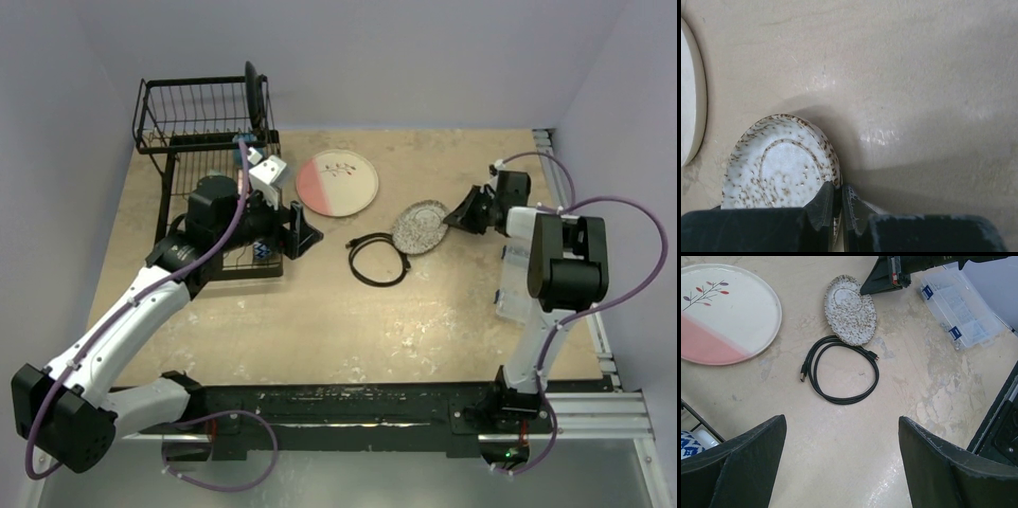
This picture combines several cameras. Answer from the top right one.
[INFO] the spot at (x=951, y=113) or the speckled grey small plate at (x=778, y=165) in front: The spot at (x=951, y=113).
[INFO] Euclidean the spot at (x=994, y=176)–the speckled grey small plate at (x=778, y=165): 13.9 centimetres.
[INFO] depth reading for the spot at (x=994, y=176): 10.7 centimetres.
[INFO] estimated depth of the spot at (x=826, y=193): 11.3 centimetres.
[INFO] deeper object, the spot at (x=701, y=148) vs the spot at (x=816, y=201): The spot at (x=701, y=148).
